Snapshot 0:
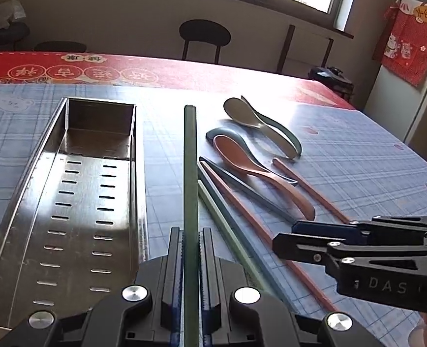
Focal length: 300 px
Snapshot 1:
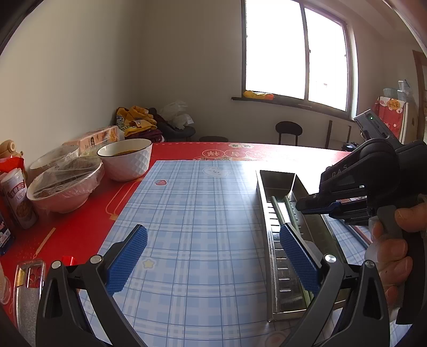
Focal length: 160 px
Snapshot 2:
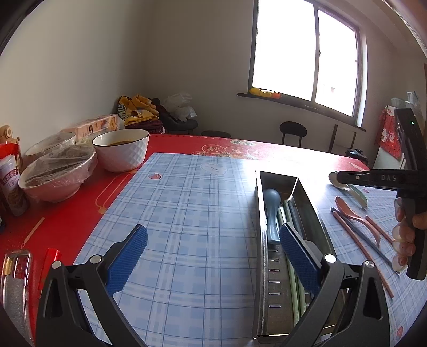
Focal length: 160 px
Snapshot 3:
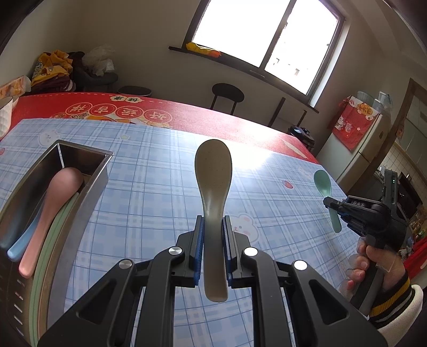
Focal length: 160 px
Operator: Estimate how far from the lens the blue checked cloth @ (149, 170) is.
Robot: 0.220 meters
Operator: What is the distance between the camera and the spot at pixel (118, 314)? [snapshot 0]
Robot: 0.072 meters
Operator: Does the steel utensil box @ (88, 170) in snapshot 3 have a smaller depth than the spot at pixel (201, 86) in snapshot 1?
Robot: yes
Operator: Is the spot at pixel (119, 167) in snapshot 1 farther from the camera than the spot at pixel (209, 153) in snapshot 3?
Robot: yes
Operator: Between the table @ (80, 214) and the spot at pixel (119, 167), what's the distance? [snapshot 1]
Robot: 0.135 meters
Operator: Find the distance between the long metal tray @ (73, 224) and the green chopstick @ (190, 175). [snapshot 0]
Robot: 0.143 meters
